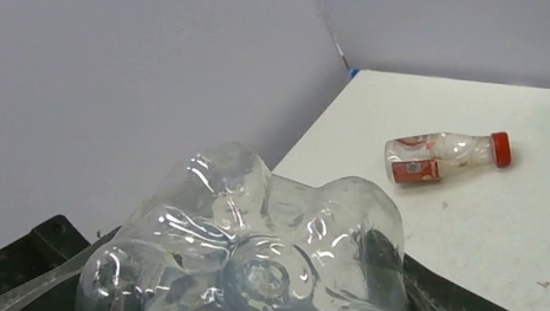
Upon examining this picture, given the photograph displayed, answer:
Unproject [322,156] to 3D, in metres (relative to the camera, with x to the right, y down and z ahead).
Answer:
(0.074, 0.003, 0.817)

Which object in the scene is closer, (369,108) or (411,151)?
(411,151)

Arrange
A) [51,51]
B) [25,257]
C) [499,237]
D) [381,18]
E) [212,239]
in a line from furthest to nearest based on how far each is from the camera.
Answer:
[381,18] → [51,51] → [499,237] → [25,257] → [212,239]

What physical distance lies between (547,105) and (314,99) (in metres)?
0.39

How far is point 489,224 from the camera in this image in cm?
59.0

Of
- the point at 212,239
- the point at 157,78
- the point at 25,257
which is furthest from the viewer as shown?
the point at 157,78

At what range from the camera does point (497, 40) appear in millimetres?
708

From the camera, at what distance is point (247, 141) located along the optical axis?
2.818 ft

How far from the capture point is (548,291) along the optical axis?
1.656 ft

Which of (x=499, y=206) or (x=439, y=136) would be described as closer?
(x=499, y=206)

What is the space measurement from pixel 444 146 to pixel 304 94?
330mm

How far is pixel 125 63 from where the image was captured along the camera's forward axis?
2.282 feet

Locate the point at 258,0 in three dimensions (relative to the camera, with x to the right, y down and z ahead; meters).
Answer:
(-0.027, -0.243, 0.818)

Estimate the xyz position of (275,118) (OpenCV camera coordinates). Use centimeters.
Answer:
(-0.1, -6.2, 88.8)

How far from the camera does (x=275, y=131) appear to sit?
2.930 ft

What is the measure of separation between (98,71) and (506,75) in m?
0.56

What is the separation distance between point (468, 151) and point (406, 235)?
0.423ft

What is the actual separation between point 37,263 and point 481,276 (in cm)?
44.6

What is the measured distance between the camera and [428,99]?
0.80m

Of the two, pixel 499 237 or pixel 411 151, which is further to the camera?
pixel 411 151

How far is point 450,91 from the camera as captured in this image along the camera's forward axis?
2.589 ft

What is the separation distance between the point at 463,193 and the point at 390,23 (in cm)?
31.4

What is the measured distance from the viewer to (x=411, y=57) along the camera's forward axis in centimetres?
84.0
